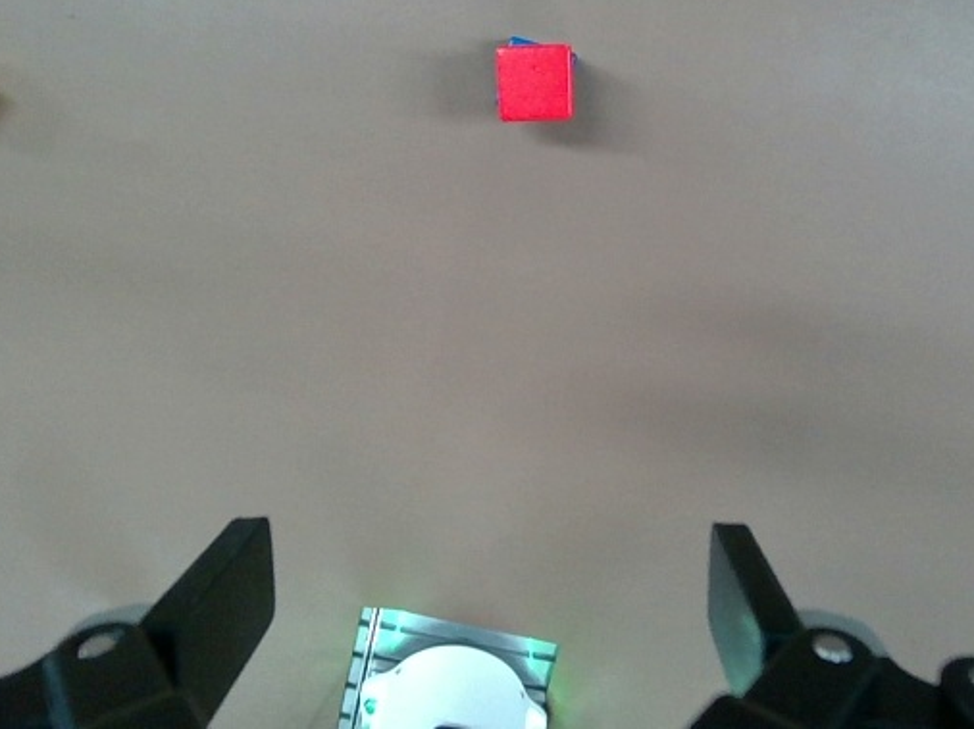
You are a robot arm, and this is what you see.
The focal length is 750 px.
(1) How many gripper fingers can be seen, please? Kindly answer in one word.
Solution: Two
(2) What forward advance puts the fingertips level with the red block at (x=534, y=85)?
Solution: 35.9 centimetres.
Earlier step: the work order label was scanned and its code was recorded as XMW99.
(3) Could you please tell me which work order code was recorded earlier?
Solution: The code was XMW99.
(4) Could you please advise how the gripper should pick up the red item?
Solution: Center the open fingers over it, lower them slowly and close gently on opposite sides so the blue item beneath isn't disturbed.
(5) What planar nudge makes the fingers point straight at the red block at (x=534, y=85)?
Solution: Right by 0.4 centimetres / up by 14.4 centimetres.
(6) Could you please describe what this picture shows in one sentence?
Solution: Two dark gripper fingers reach in from the bottom of the view over a plain greyish-beige surface, with a red block covering most of something blue near the top and a silvery object with a white rounded part between the fingers.
